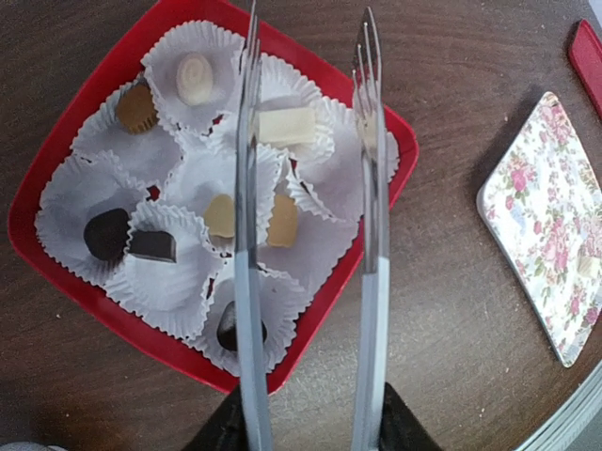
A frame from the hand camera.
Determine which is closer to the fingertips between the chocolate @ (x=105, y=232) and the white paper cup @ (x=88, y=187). the chocolate
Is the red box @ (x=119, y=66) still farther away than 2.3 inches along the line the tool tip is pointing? yep
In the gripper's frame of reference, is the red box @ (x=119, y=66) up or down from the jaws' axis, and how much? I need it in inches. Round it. up 5 inches
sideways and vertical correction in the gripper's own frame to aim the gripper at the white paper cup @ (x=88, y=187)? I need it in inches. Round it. left 6 inches / up 2 inches
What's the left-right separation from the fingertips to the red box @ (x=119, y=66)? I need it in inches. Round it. left 5 inches
